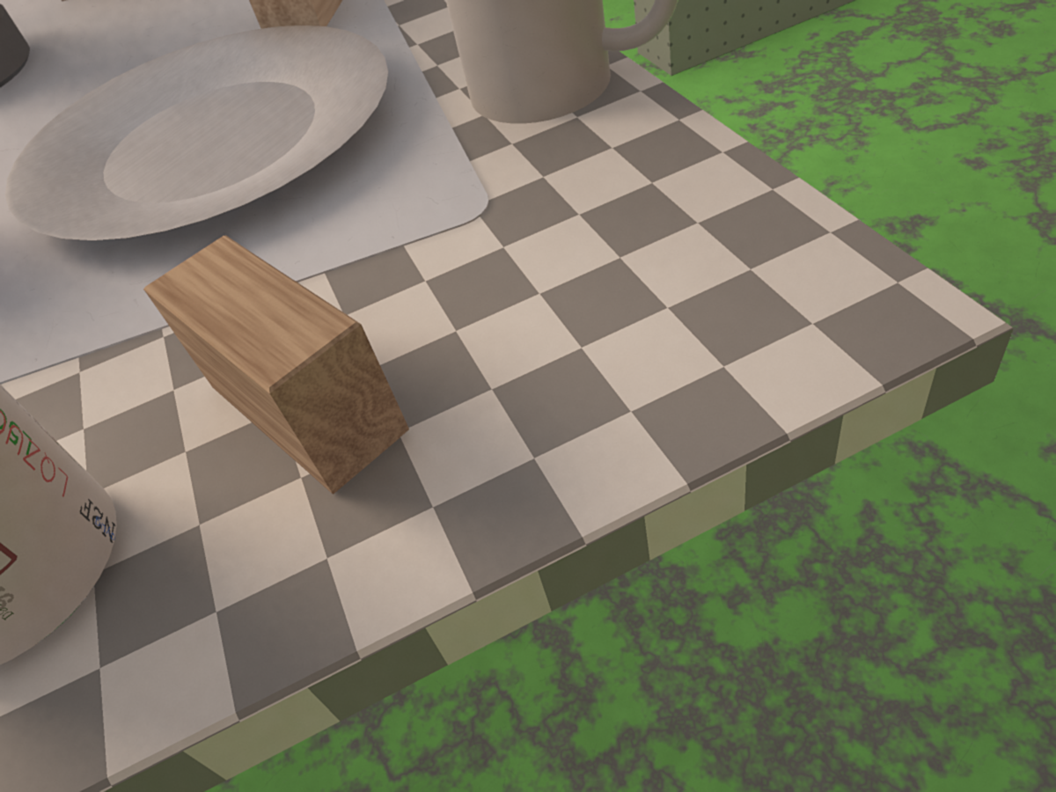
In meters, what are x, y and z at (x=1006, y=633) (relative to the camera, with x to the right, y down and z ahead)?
(0.494, 0.245, 0.825)

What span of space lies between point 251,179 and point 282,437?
0.178 m

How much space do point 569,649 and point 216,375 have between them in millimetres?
710

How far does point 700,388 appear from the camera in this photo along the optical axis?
0.255 meters

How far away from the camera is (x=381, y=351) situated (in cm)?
29.4

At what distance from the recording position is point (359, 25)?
1.623ft

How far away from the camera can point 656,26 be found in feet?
1.198

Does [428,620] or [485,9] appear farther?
[485,9]

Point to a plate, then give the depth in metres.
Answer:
(196, 132), 0.428 metres

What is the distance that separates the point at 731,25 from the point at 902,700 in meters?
1.393

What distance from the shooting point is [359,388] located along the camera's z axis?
24.0cm

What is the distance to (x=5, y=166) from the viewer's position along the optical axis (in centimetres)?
45.2

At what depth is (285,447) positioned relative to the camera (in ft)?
0.853

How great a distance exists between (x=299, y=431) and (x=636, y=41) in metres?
0.254

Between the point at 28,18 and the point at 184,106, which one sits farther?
the point at 28,18

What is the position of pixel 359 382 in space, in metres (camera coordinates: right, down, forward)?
(-0.050, -0.004, 0.238)

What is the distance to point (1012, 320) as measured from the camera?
1.096 metres

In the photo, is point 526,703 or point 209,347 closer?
point 209,347
